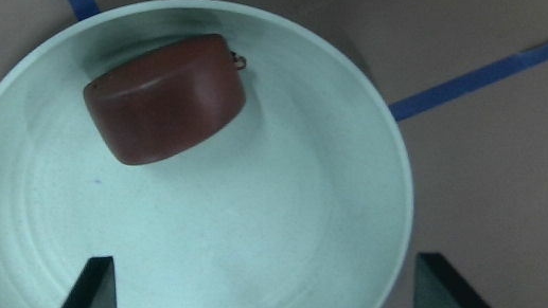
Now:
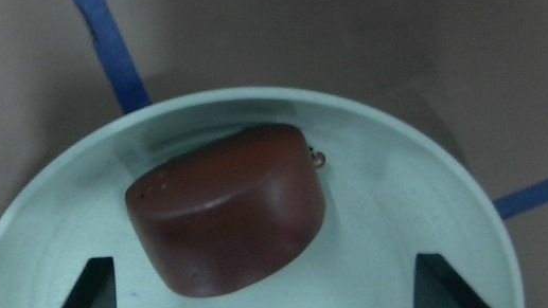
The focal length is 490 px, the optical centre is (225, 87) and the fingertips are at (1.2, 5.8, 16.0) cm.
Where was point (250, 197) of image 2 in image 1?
[177, 80]
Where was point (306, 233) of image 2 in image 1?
[227, 114]
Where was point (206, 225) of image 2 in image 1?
[141, 101]
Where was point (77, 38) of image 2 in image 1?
out of view
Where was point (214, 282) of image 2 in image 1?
[150, 148]
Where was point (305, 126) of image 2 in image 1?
[230, 37]
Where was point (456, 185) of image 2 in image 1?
[351, 82]
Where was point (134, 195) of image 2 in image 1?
[88, 87]
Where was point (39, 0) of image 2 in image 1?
out of view
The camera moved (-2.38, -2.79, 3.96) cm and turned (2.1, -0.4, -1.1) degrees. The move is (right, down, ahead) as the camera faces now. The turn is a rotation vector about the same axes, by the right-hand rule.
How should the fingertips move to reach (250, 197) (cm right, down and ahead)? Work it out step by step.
In image 1: (177, 80)
Lens distortion: small
Corrected for the turn = (177, 80) rotated by (-2.1, 0.4, 1.1) degrees = (180, 97)
Parallax in y = 97 - 197 = -100 px
Pixels from centre = 97 - 87 = 10 px
Depth = (focal length * move down - pixels from centre * move ahead) / parallax = (490 * (-2.79) - 10 * 3.96) / (-100) = (-1367.1 - 39.6) / (-100) = -1406.7 / (-100) = 14.1 cm
Right of the camera = (x - centre x) * depth / focal length = (250 - 225) * 14.1 / 490 = 0.7 cm
Down from the camera = (y - centre y) * depth / focal length = (197 - 87) * 14.1 / 490 = 3.2 cm
Offset = (right, down, depth) - fingertips = (0.7, 3.2, 14.1) - (1.2, 5.8, 16.0) = (-0.5, -2.6, -1.9) cm
Would the fingertips close on that exact spot? no
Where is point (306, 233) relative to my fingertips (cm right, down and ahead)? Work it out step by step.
In image 1: (227, 114)
Lens distortion: small
Corrected for the turn = (227, 114) rotated by (-2.1, 0.4, 1.1) degrees = (230, 132)
Parallax in y = 132 - 233 = -101 px
Pixels from centre = 132 - 87 = 45 px
Depth = (focal length * move down - pixels from centre * move ahead) / parallax = (490 * (-2.79) - 45 * 3.96) / (-101) = (-1367.1 - 178.2) / (-101) = -1545.3 / (-101) = 15.3 cm
Right of the camera = (x - centre x) * depth / focal length = (306 - 225) * 15.3 / 490 = 2.5 cm
Down from the camera = (y - centre y) * depth / focal length = (233 - 87) * 15.3 / 490 = 4.6 cm
Offset = (right, down, depth) - fingertips = (2.5, 4.6, 15.3) - (1.2, 5.8, 16.0) = (1.3, -1.2, -0.7) cm
Would the fingertips close on that exact spot? maybe
